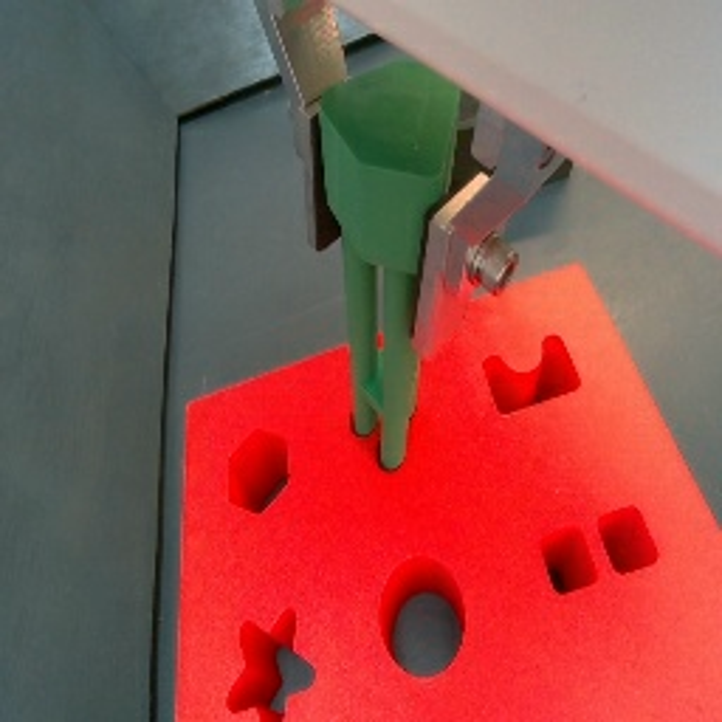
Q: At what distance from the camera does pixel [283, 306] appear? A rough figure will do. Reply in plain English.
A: Pixel [283, 306] has a depth from the camera of 0.34 meters.
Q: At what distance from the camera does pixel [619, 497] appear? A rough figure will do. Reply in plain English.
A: Pixel [619, 497] has a depth from the camera of 0.19 meters.
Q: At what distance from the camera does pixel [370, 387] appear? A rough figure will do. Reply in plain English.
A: Pixel [370, 387] has a depth from the camera of 0.19 meters.
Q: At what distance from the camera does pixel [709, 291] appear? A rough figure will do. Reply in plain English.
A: Pixel [709, 291] has a depth from the camera of 0.28 meters.
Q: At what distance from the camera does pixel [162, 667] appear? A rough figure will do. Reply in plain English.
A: Pixel [162, 667] has a depth from the camera of 0.24 meters.
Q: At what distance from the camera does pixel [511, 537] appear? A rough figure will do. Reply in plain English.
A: Pixel [511, 537] has a depth from the camera of 0.19 meters.
